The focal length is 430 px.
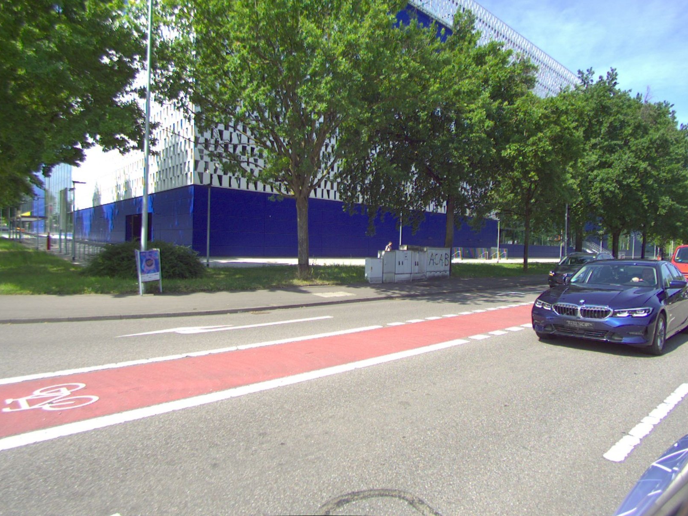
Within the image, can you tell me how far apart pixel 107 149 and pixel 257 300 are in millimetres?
8349

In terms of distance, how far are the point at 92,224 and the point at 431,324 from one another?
51.8m

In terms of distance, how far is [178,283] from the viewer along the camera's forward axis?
545 inches

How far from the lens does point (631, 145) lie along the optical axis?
33.7 metres

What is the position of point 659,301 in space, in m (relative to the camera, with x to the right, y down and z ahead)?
(4.82, 0.64, 6.79)

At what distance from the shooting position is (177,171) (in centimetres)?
2980

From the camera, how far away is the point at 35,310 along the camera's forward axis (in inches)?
360

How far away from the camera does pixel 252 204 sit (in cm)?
3115

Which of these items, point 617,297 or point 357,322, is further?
point 357,322

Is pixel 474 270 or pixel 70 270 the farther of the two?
pixel 474 270

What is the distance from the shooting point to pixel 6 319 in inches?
326

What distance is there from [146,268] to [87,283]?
7.19ft

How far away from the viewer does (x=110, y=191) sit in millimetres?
43127

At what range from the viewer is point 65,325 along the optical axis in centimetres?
820

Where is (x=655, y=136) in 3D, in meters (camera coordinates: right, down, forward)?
(22.58, -8.46, 32.07)

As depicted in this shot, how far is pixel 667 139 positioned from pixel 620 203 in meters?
5.53

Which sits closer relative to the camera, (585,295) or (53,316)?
(585,295)

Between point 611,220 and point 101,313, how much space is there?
4660cm

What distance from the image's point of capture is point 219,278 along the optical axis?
54.5 ft

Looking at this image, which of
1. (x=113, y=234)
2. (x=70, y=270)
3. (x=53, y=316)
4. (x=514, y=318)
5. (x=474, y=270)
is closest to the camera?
(x=53, y=316)

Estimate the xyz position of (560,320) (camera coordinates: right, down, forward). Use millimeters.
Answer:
(3543, 979, 7199)

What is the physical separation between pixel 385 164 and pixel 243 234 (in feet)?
52.1

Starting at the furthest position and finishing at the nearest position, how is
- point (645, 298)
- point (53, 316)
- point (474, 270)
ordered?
point (474, 270), point (53, 316), point (645, 298)
